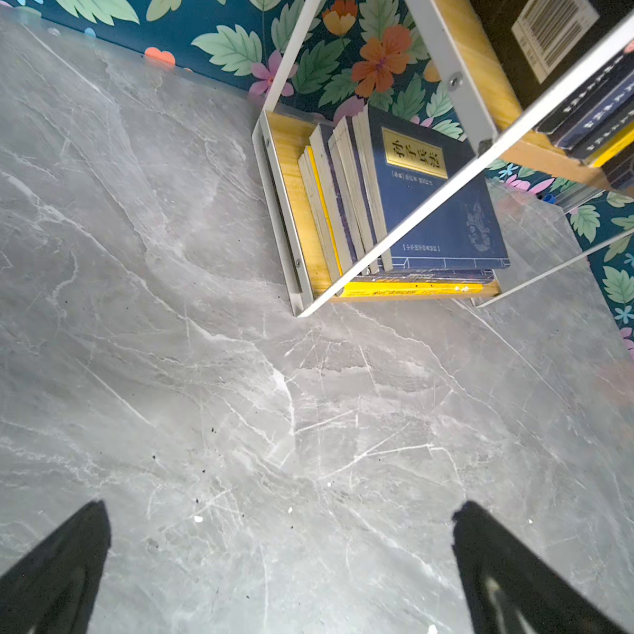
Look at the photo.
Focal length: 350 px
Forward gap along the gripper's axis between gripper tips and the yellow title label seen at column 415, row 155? 0.291 m from the fingertips.
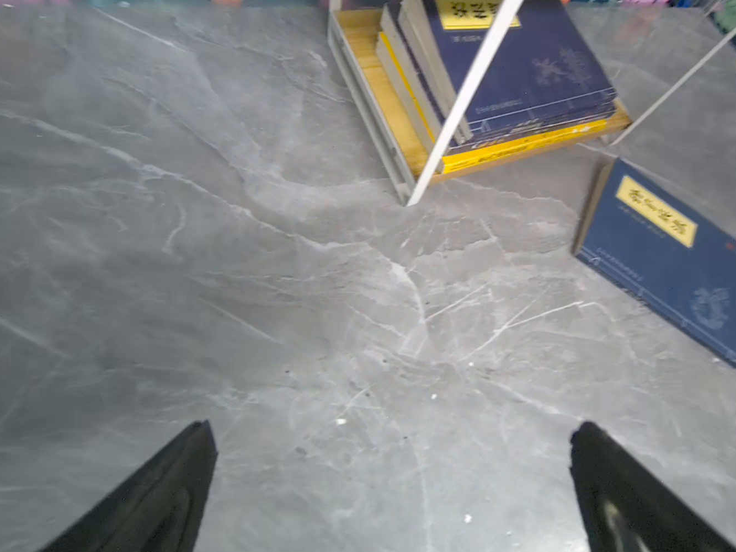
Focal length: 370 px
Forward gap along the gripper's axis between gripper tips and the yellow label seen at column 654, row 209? 0.307 m from the fingertips.
